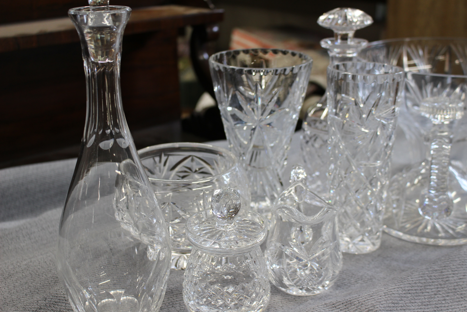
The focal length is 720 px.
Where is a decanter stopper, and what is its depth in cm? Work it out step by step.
Position in the image: (344, 30)
Opposite edges: (337, 55), (350, 7)
Apparent size = √((350 − 337)² + (55 − 7)²) = 50 px
Real size ≈ 5.5 cm
Distance = focal length × real size ÷ apparent size = 720 × 5.5 ÷ 50 = 79.2 cm
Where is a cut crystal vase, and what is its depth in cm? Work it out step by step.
Position in the image: (362, 147)
Opposite edges: (357, 253), (365, 62)
Apparent size = √((365 − 357)² + (253 − 62)²) = 191 px
Real size ≈ 19.5 cm
Distance = focal length × real size ÷ apparent size = 720 × 19.5 ÷ 191 = 73.5 cm
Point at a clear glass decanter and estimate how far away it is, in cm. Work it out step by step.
Position in the image: (320, 110)
Opposite edges: (308, 185), (348, 7)
Apparent size = √((348 − 308)² + (185 − 7)²) = 182 px
Real size ≈ 21.2 cm
Distance = focal length × real size ÷ apparent size = 720 × 21.2 ÷ 182 = 83.9 cm
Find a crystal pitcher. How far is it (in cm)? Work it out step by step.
Position in the image: (302, 241)
Opposite edges: (300, 166), (305, 295)
Apparent size = √((305 − 300)² + (295 − 166)²) = 129 px
Real size ≈ 12.1 cm
Distance = focal length × real size ÷ apparent size = 720 × 12.1 ÷ 129 = 67.5 cm
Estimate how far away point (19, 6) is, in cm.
99.7
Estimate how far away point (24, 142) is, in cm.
105.1
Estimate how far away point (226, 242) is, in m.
0.619
